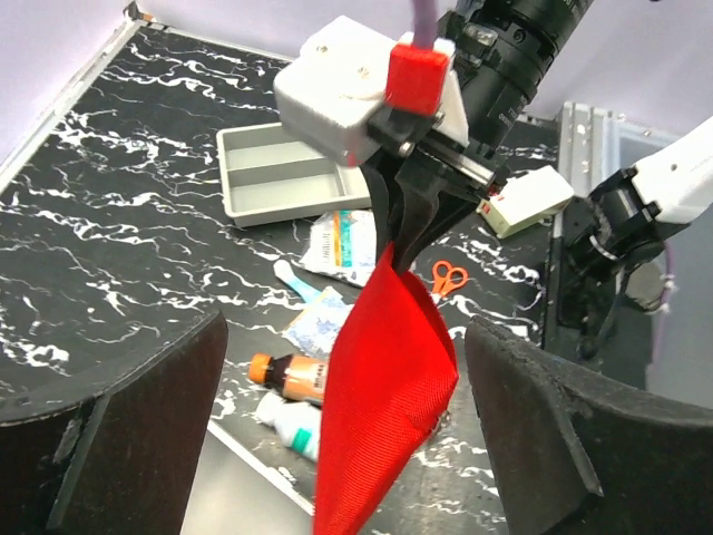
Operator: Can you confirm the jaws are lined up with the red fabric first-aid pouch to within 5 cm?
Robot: no
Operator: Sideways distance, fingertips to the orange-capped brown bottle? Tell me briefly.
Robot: 4.9 cm left to line up with the orange-capped brown bottle.
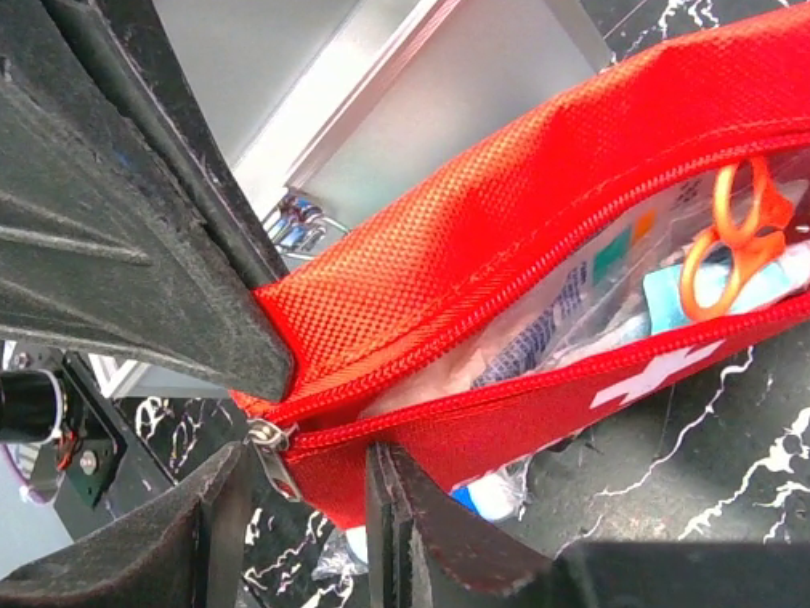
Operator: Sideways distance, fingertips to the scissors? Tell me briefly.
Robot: 10.6 cm right to line up with the scissors.
